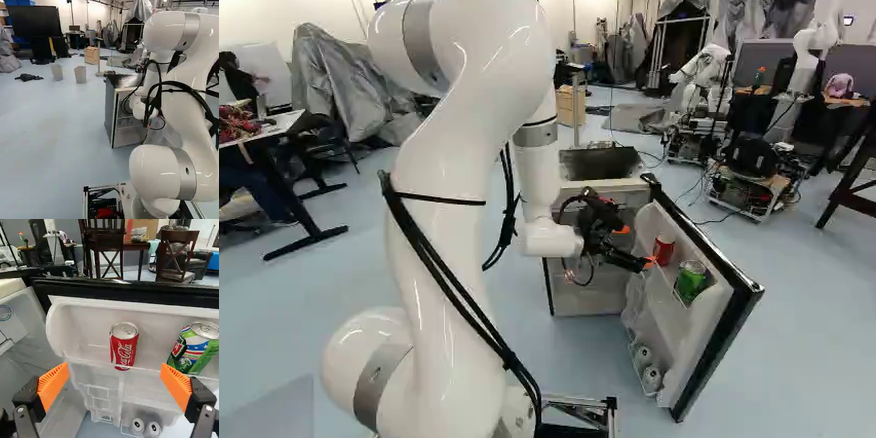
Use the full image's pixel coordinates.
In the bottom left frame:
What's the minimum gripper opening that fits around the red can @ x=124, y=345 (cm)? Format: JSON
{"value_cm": 5.2}
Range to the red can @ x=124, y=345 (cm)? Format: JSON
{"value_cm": 21.3}
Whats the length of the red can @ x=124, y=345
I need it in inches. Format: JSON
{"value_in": 3.6}
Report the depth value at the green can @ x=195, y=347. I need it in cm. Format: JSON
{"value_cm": 19.0}
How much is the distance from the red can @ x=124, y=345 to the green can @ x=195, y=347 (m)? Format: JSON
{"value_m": 0.119}
